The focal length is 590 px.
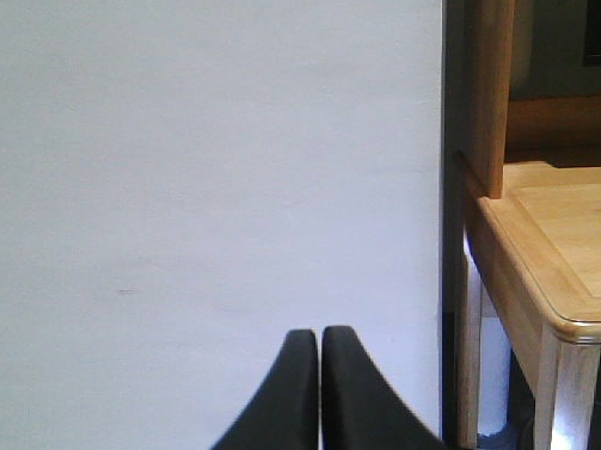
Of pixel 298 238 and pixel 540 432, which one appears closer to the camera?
pixel 540 432

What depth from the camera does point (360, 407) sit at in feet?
0.29

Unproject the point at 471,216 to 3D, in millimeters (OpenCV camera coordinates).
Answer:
(247, -12, 852)

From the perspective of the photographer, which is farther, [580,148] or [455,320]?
[455,320]

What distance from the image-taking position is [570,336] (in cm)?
52.0

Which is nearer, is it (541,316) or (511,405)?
(541,316)

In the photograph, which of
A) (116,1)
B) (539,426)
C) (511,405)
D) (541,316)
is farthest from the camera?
(511,405)

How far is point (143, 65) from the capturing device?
73.4 centimetres

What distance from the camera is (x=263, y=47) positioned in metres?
0.72

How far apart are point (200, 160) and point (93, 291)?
265mm

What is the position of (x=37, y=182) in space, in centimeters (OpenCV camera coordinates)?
(-35.1, -5.8, 81.0)

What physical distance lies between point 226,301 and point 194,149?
0.23 m

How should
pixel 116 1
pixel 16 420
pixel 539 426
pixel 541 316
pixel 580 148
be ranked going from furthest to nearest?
pixel 16 420 → pixel 580 148 → pixel 116 1 → pixel 539 426 → pixel 541 316

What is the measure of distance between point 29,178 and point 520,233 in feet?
2.07

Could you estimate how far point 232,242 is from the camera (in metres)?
0.83

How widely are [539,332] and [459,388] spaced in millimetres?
584

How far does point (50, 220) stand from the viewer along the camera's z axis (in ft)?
2.73

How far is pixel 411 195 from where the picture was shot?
2.577ft

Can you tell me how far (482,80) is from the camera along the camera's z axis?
0.70 m

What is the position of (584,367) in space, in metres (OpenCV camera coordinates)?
(0.260, 0.130, 0.542)

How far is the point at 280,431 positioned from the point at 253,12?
2.242ft

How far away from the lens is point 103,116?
765mm

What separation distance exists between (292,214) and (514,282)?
305 millimetres
